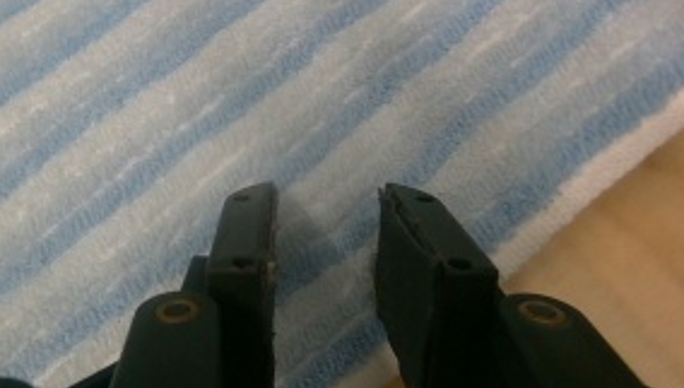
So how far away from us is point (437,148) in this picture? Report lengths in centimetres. 12.3 cm
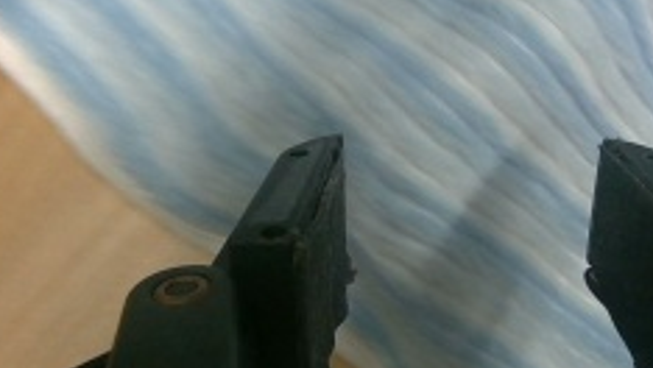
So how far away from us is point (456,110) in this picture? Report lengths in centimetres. 14.1 cm
